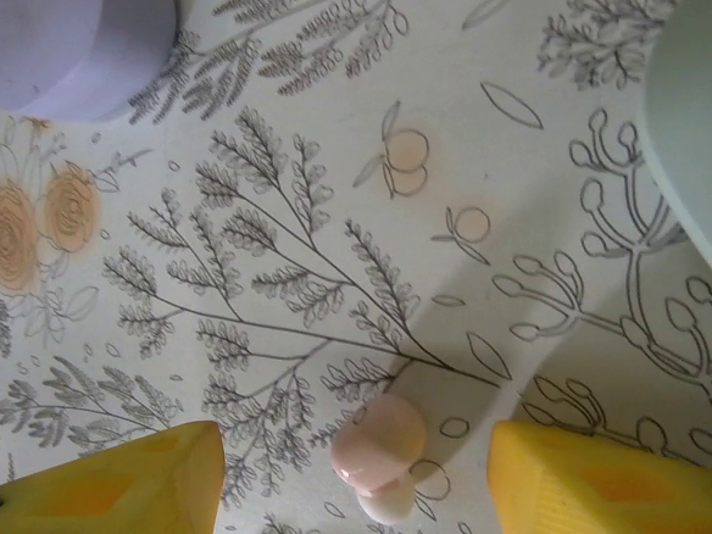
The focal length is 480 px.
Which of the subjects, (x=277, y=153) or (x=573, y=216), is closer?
(x=573, y=216)

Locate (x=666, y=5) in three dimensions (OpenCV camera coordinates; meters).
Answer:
(0.049, -0.042, 0.075)

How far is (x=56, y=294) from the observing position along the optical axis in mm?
164

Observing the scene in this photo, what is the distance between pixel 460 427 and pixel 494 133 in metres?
0.059

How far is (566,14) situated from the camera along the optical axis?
0.081 metres

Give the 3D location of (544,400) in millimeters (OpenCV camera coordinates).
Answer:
(35, 25, 89)

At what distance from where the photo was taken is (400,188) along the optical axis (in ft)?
0.325

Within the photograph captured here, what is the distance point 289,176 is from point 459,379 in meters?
0.059

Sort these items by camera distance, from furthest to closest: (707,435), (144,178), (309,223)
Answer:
(144,178)
(309,223)
(707,435)

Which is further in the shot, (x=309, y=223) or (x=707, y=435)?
(x=309, y=223)

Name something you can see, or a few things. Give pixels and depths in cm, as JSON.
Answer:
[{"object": "floral table", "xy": [326, 213], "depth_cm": 10.8}, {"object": "pink earbud", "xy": [380, 451], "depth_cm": 9.4}, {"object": "lilac case", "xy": [70, 31], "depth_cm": 10.7}]

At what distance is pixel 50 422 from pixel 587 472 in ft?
0.595

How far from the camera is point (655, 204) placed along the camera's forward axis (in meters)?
0.078

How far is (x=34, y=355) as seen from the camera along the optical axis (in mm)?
175

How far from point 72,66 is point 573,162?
11.2 centimetres

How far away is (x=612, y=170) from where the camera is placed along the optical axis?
80 mm

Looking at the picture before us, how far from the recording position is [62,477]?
0.070 m

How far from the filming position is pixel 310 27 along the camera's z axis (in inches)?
4.17
